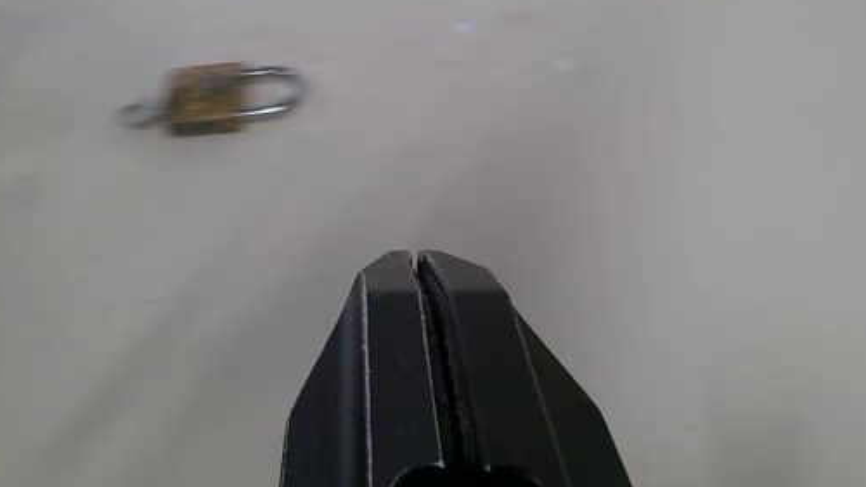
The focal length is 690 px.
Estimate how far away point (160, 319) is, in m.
0.162
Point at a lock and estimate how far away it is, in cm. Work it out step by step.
Pixel: (227, 97)
Edges: (125, 108), (304, 90)
Size in pixels = sqrt((304 - 125)^2 + (108 - 90)^2) = 180 px
Actual size ≈ 5.6 cm
Depth = focal length * actual size / size in pixels = 690 * 5.6 / 180 = 21.5 cm
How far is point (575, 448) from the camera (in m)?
0.062
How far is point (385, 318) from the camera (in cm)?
7.3
